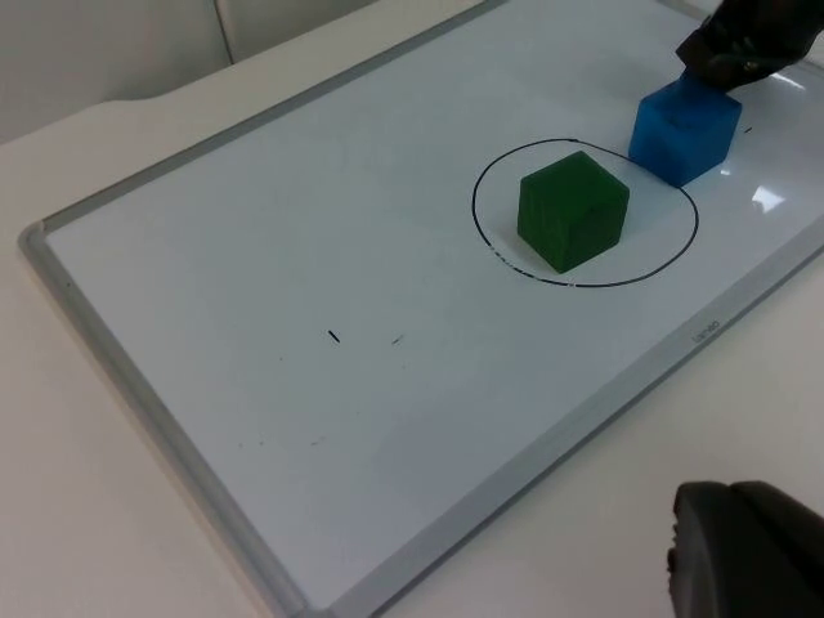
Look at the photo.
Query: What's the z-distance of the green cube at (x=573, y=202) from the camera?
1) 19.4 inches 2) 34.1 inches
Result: 1
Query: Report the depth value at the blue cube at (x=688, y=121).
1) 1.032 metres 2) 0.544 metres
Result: 2
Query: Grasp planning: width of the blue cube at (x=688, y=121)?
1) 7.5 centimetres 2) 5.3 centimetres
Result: 1
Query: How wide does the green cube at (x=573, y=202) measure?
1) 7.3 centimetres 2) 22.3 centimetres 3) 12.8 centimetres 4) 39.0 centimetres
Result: 1
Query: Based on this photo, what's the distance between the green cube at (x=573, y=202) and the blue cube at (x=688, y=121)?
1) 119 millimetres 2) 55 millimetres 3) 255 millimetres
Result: 1
